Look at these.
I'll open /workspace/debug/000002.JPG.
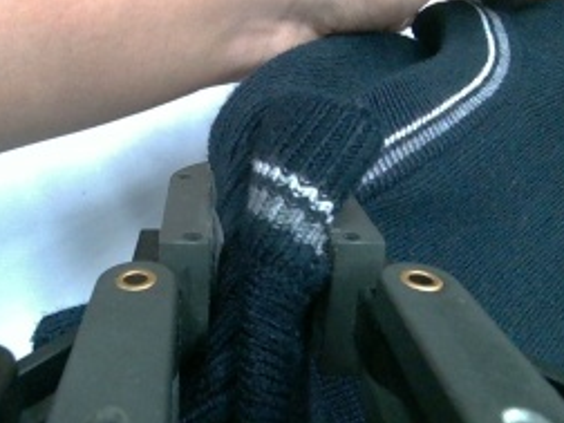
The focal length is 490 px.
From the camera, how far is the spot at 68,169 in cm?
19.5 centimetres
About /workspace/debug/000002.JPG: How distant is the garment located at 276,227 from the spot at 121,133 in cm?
15.0 centimetres
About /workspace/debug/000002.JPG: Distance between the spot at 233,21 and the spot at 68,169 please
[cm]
10.4 centimetres
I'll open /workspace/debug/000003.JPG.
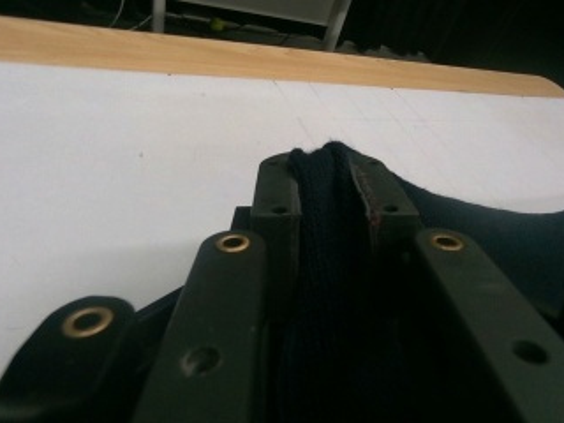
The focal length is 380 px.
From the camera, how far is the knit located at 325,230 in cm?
9.6 centimetres
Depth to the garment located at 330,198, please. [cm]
10.2 centimetres
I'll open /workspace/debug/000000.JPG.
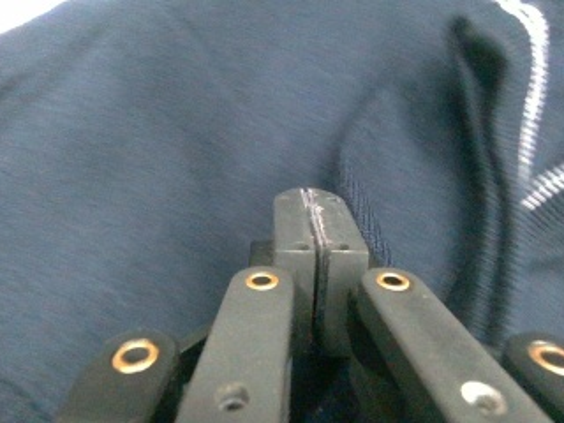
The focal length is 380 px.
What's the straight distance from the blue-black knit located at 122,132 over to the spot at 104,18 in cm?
6.7 centimetres
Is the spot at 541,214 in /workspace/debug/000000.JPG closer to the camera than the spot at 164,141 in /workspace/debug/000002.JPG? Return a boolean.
true
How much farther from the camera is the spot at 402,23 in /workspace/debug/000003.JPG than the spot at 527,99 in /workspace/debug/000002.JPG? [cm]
197.1 centimetres
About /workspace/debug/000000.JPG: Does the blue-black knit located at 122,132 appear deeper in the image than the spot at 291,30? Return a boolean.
false
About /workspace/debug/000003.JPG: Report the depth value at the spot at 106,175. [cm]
18.9 centimetres
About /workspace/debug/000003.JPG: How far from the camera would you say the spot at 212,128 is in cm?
23.7 centimetres
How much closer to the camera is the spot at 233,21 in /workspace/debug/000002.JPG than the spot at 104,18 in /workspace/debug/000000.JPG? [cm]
4.3 centimetres
